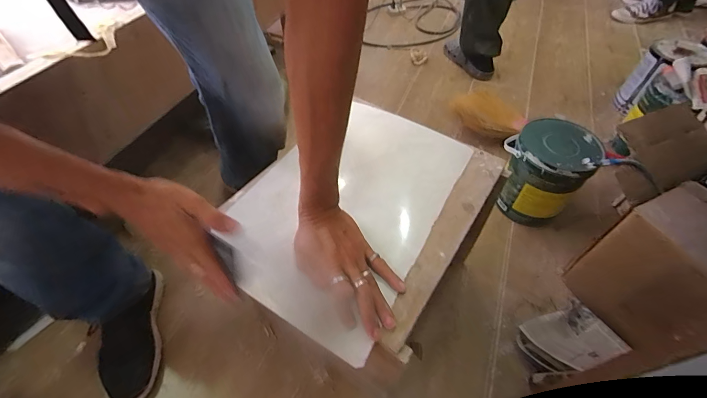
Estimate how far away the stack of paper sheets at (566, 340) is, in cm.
66.4
